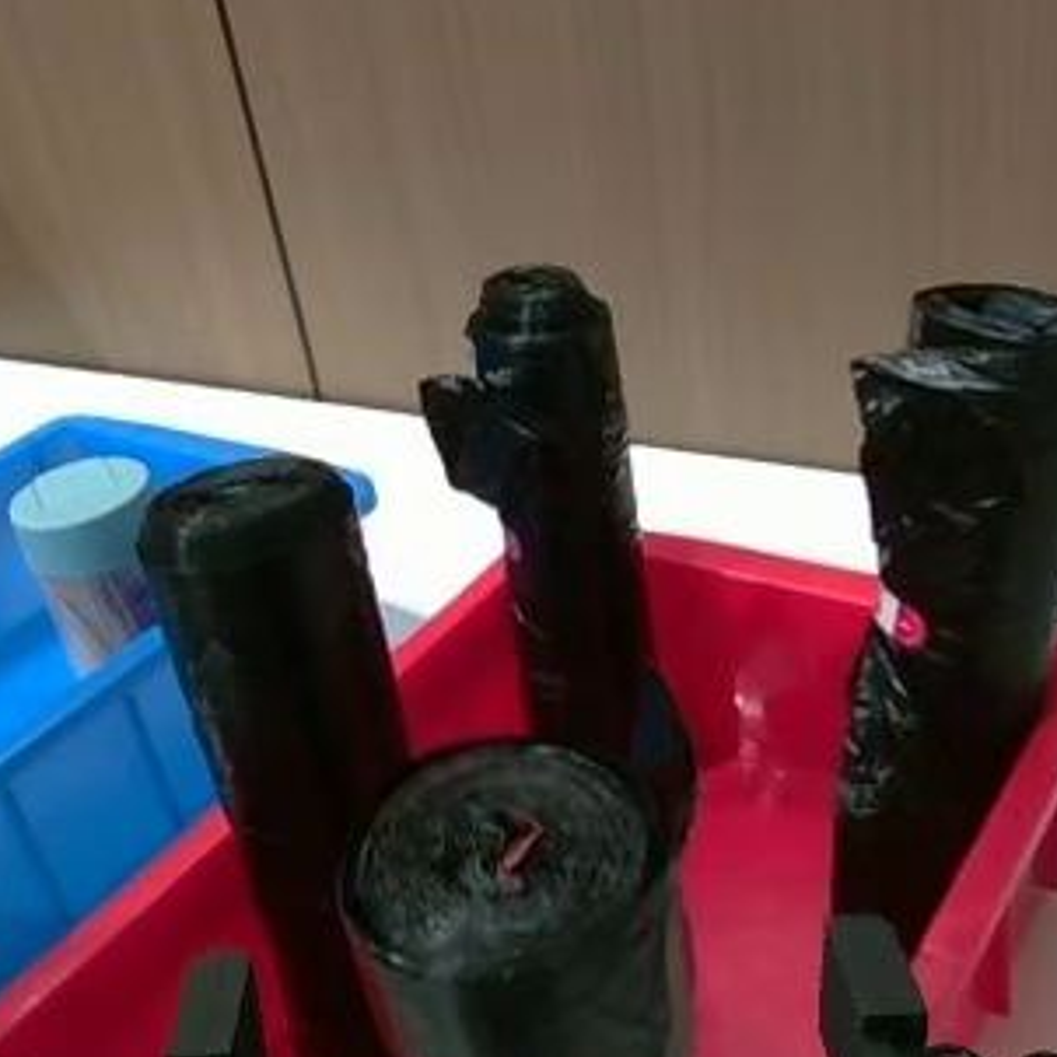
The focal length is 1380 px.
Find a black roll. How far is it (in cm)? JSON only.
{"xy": [509, 873], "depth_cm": 17.8}
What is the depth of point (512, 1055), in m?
0.17
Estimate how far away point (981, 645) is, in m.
0.32
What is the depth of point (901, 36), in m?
0.48
